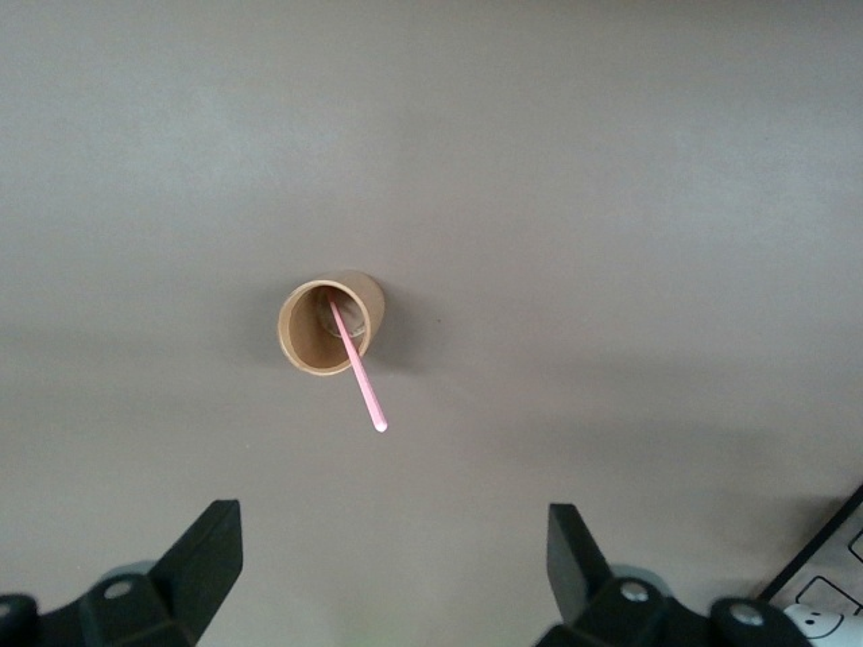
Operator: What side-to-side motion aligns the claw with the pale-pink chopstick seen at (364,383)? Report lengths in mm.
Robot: 43 mm to the left
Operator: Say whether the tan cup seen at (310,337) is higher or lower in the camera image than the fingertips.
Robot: higher
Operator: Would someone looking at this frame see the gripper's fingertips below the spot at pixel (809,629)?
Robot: no
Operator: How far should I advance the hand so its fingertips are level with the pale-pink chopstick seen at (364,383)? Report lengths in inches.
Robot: 10.0 in
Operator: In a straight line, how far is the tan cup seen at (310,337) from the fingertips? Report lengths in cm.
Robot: 35.0 cm
